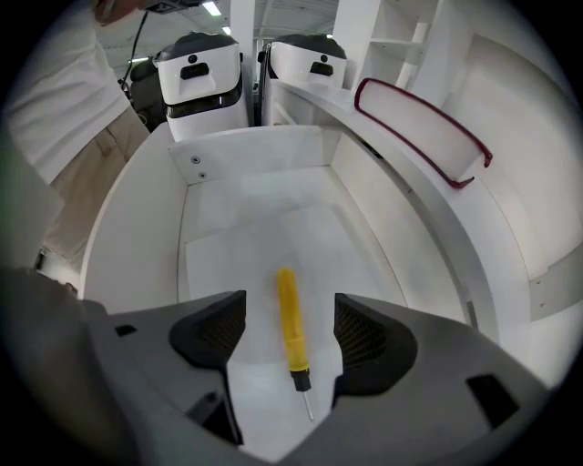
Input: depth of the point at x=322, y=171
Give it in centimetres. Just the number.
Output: 27.2
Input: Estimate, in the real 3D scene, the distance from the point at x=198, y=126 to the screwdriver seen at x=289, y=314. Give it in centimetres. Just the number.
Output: 103.5
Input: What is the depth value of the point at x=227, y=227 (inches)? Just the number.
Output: 7.3
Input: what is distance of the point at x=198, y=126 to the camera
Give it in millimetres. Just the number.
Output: 623
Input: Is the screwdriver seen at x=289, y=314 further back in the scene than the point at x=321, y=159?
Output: No
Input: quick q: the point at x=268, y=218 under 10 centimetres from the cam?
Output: No
